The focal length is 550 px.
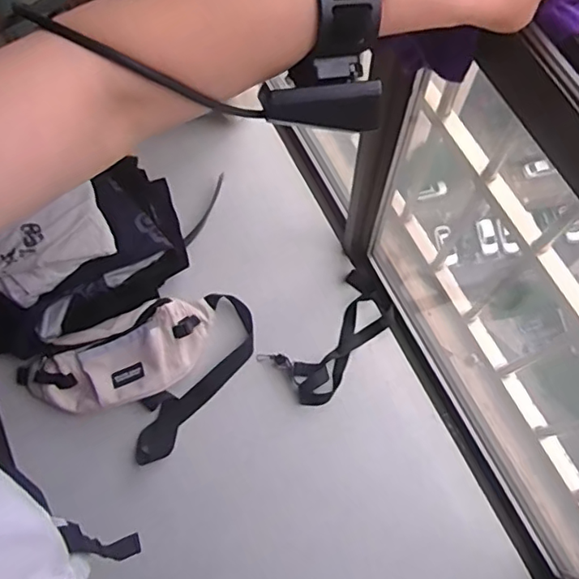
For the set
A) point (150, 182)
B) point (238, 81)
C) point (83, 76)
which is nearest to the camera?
point (83, 76)

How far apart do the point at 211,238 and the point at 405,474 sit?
0.584 meters

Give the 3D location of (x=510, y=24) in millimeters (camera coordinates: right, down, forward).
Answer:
(137, -164, 338)

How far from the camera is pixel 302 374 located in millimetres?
981

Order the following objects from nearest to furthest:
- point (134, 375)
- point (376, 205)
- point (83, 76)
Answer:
point (83, 76)
point (376, 205)
point (134, 375)

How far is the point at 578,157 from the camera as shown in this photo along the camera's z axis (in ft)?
1.332

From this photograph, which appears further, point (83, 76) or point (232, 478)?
point (232, 478)

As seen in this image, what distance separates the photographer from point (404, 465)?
37.61 inches

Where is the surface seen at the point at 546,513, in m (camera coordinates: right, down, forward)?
(0.422, 0.367, 0.895)

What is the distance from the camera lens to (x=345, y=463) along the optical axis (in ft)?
3.131

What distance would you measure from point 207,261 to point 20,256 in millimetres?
345

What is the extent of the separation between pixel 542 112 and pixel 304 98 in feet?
0.652

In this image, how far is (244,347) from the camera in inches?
38.79

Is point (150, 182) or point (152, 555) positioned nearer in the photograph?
point (152, 555)

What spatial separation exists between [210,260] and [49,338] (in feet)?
1.094

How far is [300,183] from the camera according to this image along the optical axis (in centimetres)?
110.5

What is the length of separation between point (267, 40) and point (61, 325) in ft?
2.634

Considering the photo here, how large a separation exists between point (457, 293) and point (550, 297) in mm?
156

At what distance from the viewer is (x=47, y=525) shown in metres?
0.324

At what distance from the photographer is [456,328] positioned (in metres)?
1.016

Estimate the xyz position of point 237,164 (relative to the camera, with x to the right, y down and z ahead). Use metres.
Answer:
(-0.107, -0.257, 1.122)

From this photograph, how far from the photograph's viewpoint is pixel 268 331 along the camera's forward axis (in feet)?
3.407

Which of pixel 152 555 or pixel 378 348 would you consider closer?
pixel 152 555
